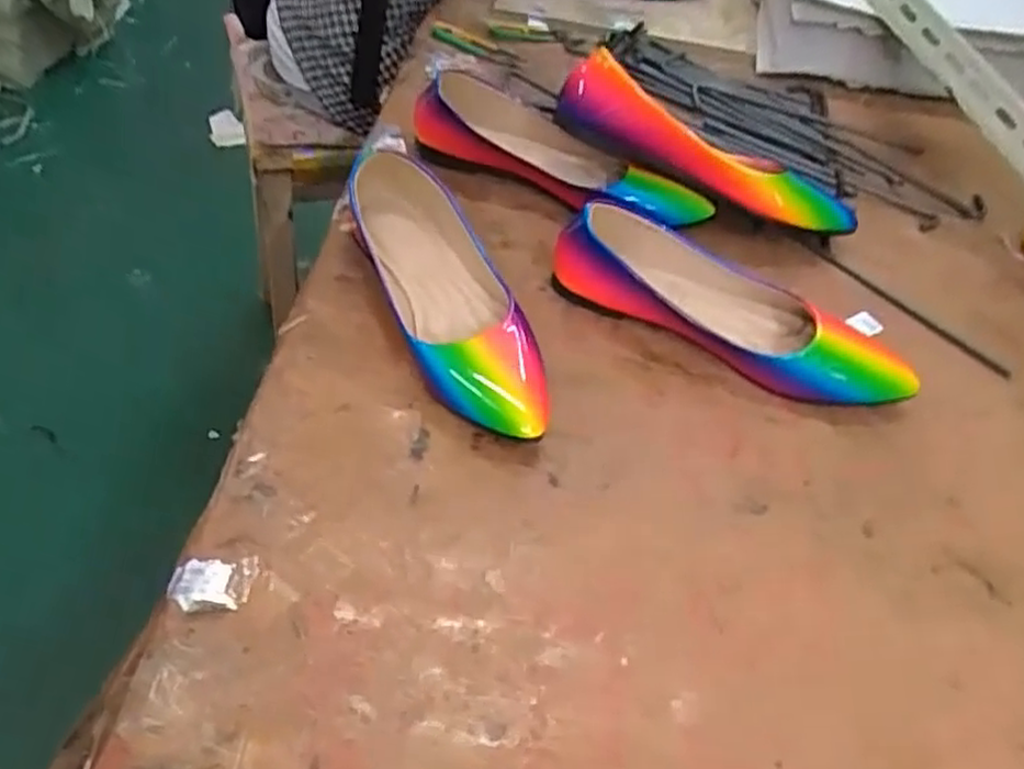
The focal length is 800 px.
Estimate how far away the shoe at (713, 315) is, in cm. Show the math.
Opposite edges: (562, 230), (907, 399)
Physical size parallel to the image plane ≈ 26.9 cm
Apparent size = √((907 − 562)² + (399 − 230)²) = 384 px
Distance from the camera = focal length × physical size / apparent size = 800 × 26.9 / 384 = 56.0 cm
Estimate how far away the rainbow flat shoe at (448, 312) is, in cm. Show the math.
Opposite edges: (375, 149), (520, 439)
Physical size parallel to the image plane ≈ 22.2 cm
Apparent size = √((520 − 375)² + (439 − 149)²) = 324 px
Distance from the camera = focal length × physical size / apparent size = 800 × 22.2 / 324 = 54.8 cm
